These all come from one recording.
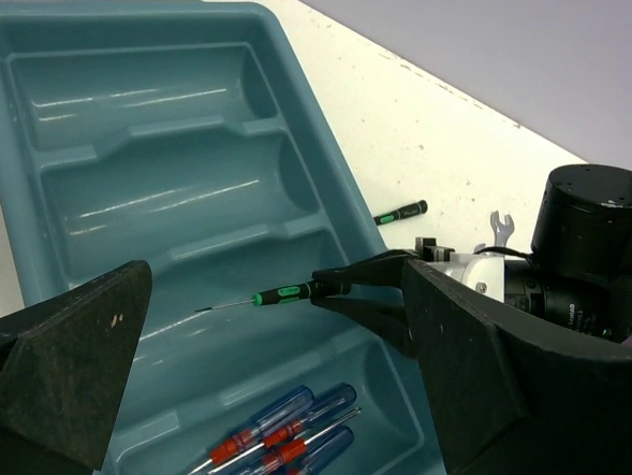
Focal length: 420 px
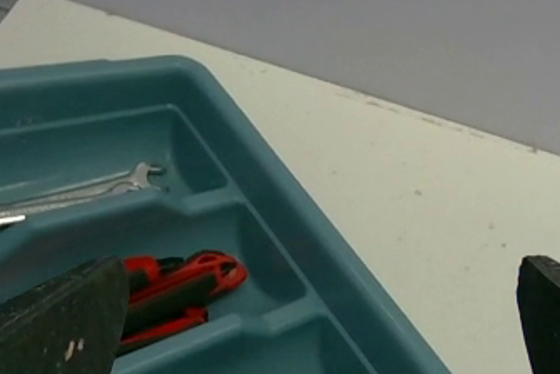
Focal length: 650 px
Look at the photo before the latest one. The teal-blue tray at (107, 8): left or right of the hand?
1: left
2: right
1
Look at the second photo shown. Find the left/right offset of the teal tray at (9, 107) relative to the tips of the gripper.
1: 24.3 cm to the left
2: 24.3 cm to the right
1
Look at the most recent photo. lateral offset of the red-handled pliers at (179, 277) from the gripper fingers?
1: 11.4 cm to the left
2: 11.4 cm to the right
1
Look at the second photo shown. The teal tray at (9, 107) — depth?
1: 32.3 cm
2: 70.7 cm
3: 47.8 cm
3
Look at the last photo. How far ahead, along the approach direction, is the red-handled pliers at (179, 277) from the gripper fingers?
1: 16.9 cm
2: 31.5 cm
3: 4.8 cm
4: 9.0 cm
1
